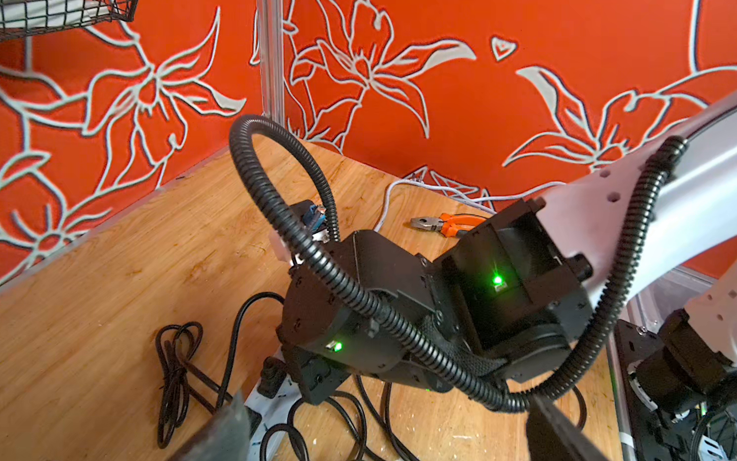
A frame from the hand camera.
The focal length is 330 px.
**Find the distance between point (x=502, y=158) and the camera. [inches] Digits only.**
25.5

**Depth of point (x=357, y=17) from the viewer (inches)? Digits only.**
24.2

**Find the distance between point (x=51, y=146) and the camera. [inches] Digits only.**
16.4

**From the camera, how far is point (x=681, y=364) (inches)? Digits only.**
14.2

**How much distance lies between point (x=357, y=17) and point (x=733, y=185), point to point (inches)? Digits only.**
24.3

**Depth to point (x=0, y=174), please. [inches] Digits only.**
15.1

**Give the depth of point (x=733, y=185) relative to the camera. [inches] Digits only.**
5.7

